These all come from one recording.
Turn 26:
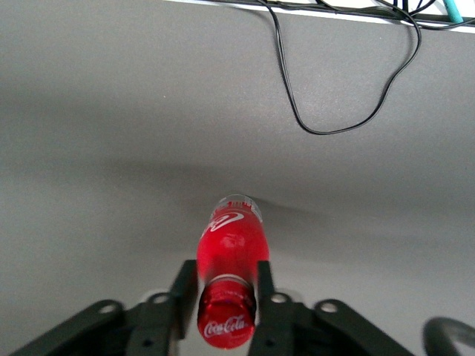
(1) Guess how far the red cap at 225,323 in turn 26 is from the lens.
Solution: 12.8 centimetres from the camera.
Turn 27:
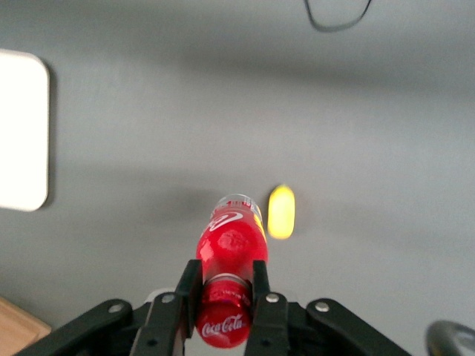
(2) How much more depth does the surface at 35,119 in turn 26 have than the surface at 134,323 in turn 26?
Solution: 20.0 centimetres farther.
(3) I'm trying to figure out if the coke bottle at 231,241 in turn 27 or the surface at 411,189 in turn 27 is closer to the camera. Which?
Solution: Should be the coke bottle at 231,241 in turn 27.
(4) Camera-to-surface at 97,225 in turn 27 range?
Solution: Approximately 52.1 centimetres.
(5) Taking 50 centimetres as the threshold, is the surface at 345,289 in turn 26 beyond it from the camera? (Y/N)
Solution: N
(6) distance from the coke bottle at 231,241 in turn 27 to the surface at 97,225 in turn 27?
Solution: That's roughly 43.2 centimetres.
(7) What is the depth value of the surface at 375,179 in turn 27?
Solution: It's roughly 49.1 centimetres from the lens.
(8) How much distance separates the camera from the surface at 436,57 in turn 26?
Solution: About 28.7 centimetres from the camera.
